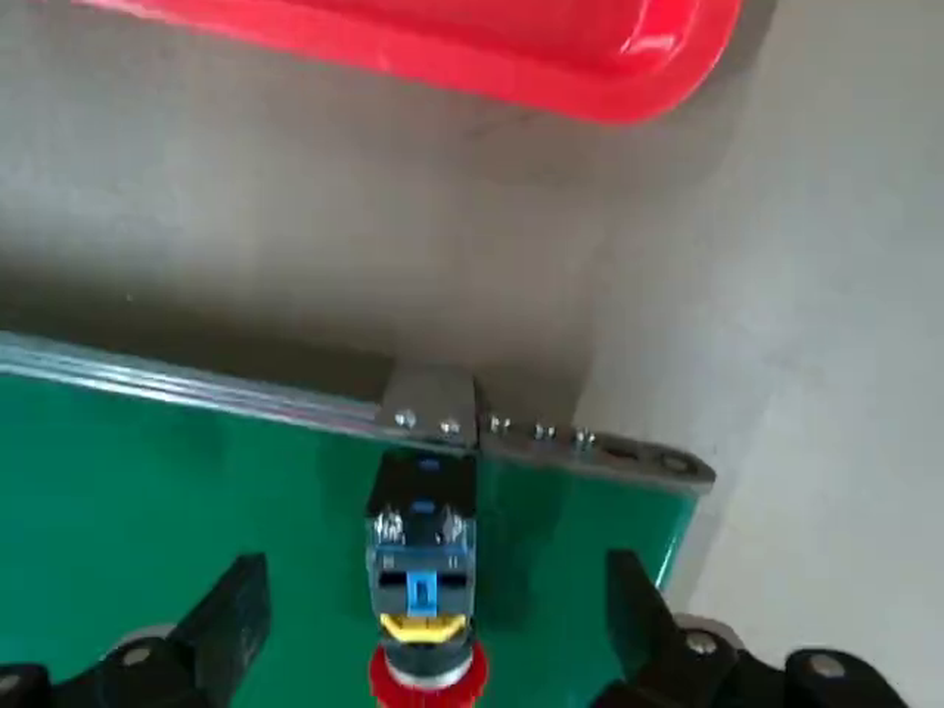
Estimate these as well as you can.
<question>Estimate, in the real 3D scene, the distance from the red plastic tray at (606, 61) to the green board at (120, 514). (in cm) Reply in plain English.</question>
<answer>Approximately 23.0 centimetres.</answer>
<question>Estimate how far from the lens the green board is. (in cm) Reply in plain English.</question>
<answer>It's 19.0 centimetres away.</answer>
